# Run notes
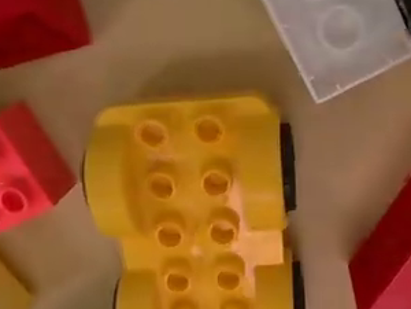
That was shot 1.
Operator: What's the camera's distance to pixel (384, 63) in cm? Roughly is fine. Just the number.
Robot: 15
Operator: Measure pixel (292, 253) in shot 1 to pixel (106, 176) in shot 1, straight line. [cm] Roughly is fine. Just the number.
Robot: 7
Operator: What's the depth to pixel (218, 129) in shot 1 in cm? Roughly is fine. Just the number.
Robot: 16
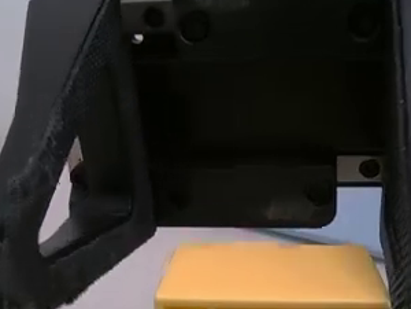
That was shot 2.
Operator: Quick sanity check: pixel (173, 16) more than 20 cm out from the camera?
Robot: no
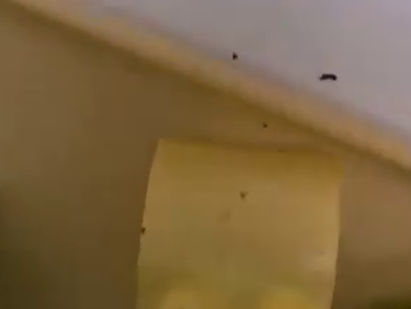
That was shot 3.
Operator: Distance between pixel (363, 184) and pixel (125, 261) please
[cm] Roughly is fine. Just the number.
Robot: 5
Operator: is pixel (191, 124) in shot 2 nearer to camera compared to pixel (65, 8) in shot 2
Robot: no
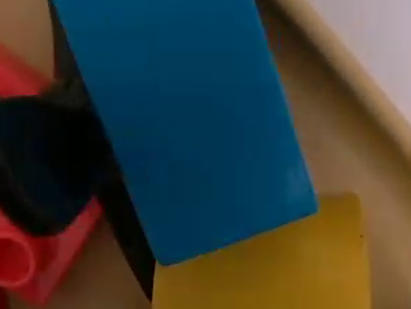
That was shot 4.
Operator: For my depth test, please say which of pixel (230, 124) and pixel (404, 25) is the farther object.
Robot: pixel (404, 25)
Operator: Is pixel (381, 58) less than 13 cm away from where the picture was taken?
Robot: yes
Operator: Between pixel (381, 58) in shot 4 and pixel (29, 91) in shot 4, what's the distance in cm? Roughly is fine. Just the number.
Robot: 6
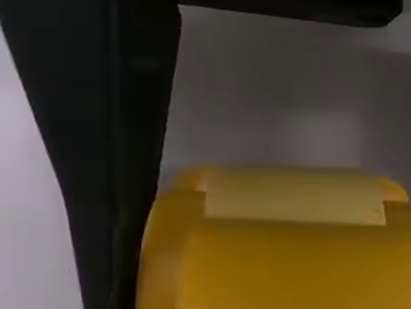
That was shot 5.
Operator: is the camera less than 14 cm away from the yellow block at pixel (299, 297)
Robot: yes
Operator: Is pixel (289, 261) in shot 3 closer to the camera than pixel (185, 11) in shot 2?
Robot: yes
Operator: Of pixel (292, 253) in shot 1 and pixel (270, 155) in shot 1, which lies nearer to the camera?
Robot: pixel (270, 155) in shot 1
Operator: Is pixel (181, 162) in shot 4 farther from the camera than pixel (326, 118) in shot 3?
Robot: no
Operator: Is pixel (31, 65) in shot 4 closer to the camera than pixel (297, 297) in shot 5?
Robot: no
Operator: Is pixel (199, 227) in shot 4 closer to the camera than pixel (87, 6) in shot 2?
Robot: yes
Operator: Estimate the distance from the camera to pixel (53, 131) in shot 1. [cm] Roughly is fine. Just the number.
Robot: 19
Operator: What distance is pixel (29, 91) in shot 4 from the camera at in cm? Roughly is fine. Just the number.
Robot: 9
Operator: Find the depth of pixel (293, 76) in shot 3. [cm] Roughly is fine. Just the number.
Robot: 10
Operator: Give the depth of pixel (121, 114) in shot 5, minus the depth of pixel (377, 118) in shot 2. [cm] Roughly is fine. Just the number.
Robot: -6
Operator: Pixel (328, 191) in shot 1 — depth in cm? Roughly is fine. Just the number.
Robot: 18
